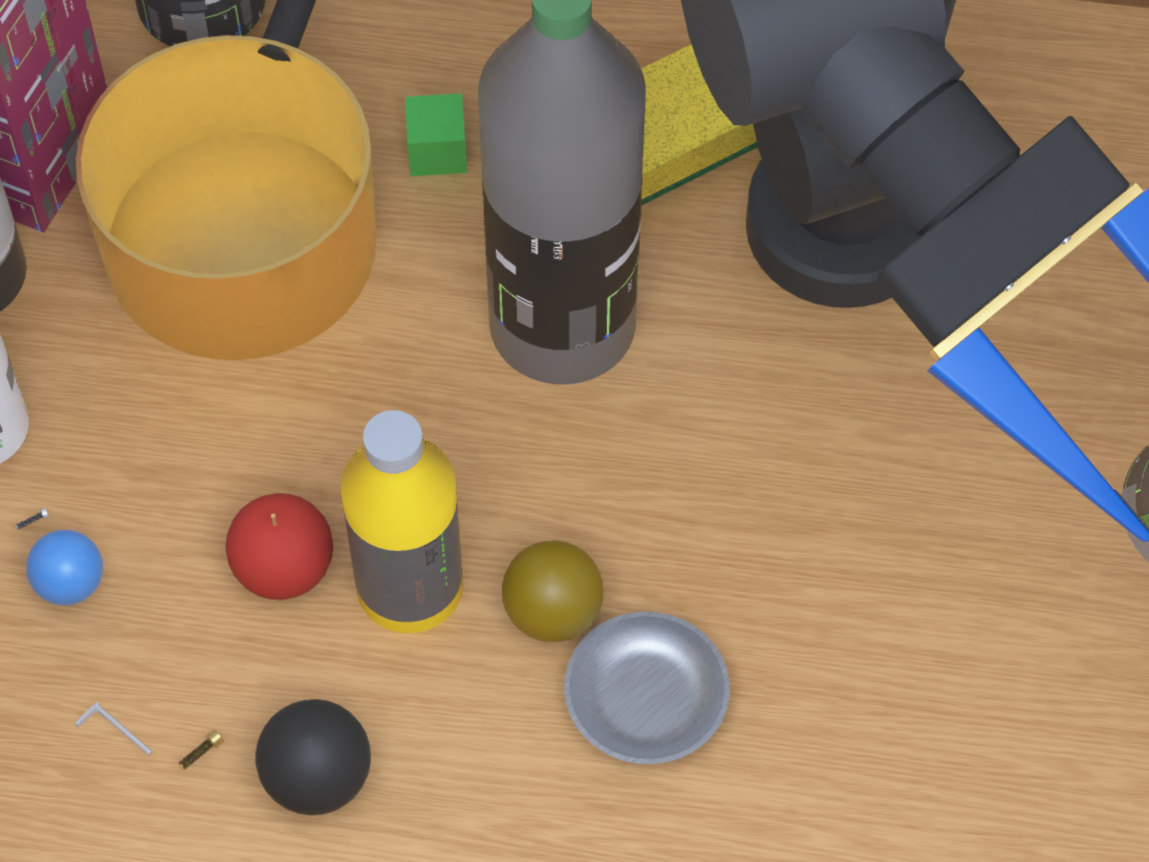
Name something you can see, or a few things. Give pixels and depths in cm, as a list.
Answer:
- ball [552,591]: 147.5 cm

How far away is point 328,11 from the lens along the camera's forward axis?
173.3cm

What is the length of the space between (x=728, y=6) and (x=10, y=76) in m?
0.500

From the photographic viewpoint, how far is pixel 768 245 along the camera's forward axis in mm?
1610

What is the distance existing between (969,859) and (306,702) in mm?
366

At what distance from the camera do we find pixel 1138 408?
5.228 ft

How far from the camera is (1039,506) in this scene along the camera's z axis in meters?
1.562

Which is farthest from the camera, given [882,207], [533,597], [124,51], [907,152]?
[124,51]

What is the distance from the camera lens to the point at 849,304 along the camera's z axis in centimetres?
161.8

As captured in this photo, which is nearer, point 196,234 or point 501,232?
point 501,232

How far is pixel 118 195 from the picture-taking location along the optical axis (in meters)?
1.650

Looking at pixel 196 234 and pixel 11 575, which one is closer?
pixel 11 575

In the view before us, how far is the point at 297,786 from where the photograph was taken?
142.5cm

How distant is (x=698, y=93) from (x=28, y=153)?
15.92 inches

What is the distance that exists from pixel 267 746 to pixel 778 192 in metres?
0.441

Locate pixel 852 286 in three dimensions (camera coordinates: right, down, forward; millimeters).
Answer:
(164, -85, 1601)

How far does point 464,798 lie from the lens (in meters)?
1.474

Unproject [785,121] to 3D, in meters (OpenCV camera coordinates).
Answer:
(0.119, -0.174, 1.522)
